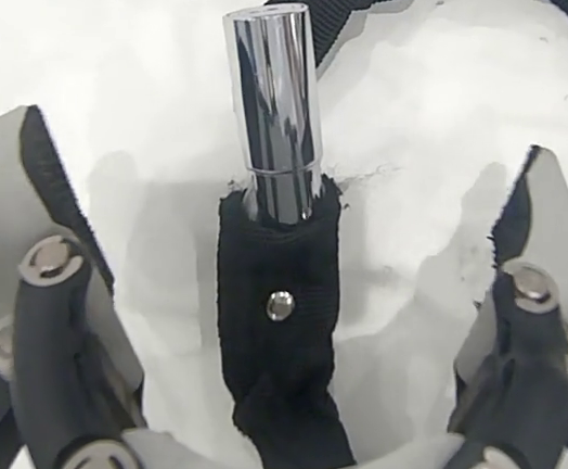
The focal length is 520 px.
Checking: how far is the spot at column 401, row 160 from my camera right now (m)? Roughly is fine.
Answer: Approx. 0.14m.
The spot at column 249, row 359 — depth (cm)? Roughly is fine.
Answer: Approx. 12cm.
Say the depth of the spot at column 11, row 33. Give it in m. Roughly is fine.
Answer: Approx. 0.15m.
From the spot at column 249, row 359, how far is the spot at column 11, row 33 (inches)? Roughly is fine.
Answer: Approx. 5in.
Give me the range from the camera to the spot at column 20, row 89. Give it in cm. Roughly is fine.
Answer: Approx. 15cm.
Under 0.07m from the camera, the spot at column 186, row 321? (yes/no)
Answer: No.
